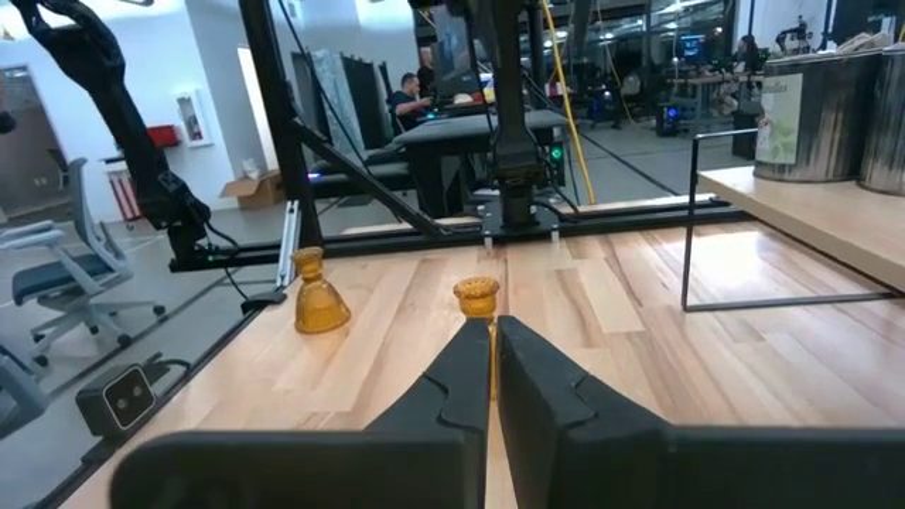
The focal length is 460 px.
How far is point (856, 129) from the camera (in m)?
0.327
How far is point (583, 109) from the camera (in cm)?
551.4
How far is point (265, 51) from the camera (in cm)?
69.5
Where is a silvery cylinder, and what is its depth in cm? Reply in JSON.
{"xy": [818, 85], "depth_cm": 32.8}
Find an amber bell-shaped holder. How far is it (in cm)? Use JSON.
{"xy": [321, 310], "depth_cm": 54.5}
